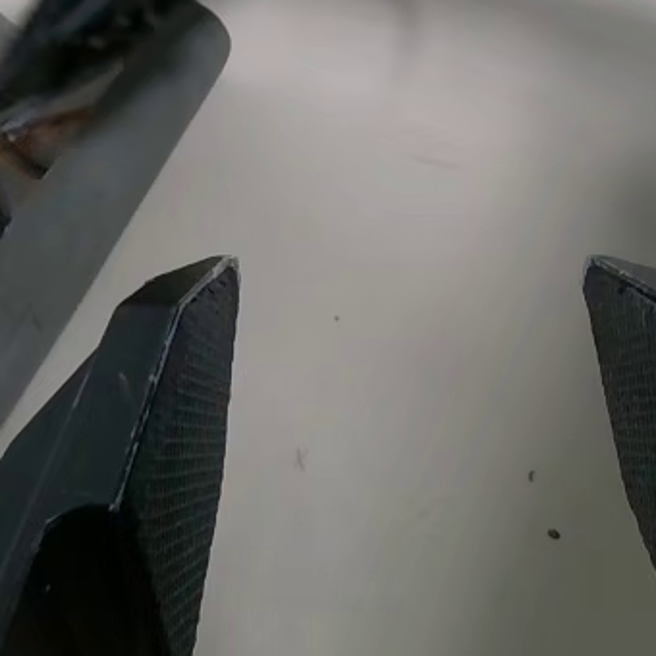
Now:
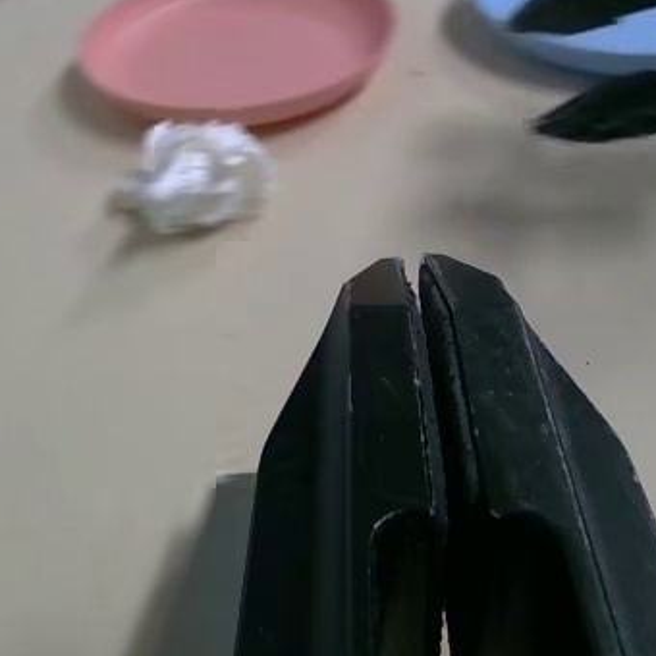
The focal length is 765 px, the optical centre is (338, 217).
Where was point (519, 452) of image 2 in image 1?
on the gripper
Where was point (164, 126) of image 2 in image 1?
out of view
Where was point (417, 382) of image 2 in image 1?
on the gripper
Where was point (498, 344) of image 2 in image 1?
on the gripper
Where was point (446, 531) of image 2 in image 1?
on the gripper
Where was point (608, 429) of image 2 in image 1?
on the gripper
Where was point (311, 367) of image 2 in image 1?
on the gripper
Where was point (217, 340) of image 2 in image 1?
out of view
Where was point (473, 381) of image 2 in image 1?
on the gripper
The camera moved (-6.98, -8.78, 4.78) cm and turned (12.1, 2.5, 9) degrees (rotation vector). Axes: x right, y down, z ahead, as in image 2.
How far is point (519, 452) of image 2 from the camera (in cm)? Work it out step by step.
Match in image 1: it moves with the camera, so can't triangulate
Depth ~ 6.1 cm
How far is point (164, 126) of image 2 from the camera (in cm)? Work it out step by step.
Match in image 1: out of view, so can't triangulate
Depth ~ 35.4 cm
